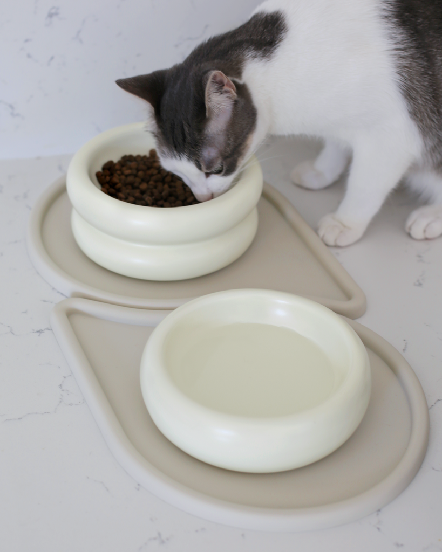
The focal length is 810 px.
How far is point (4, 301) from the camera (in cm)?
69.7
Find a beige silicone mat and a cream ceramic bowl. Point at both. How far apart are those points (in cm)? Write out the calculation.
Beige silicone mat: pixel (228, 491), depth ≈ 53.2 cm
Cream ceramic bowl: pixel (255, 380), depth ≈ 57.9 cm
Gap in the image plane ≈ 6.9 cm
Depth gap = 57.9 − 53.2 = 4.7 cm
Straight-line distance = √(gap in the image plane² + depth gap²) = √(6.9² + 4.7²) = 8.3 cm
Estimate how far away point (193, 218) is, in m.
0.667
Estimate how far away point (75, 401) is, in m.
0.601
